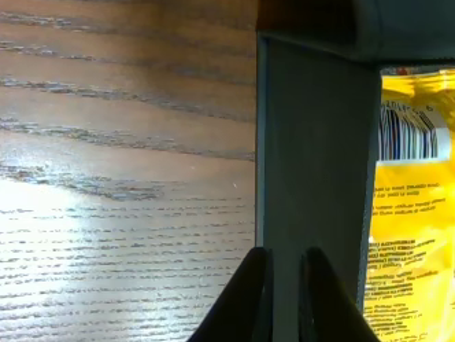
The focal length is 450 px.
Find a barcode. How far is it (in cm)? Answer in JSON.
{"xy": [411, 132], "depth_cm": 14.1}
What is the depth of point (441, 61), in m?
0.093
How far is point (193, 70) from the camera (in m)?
0.158
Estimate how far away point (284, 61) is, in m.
0.144
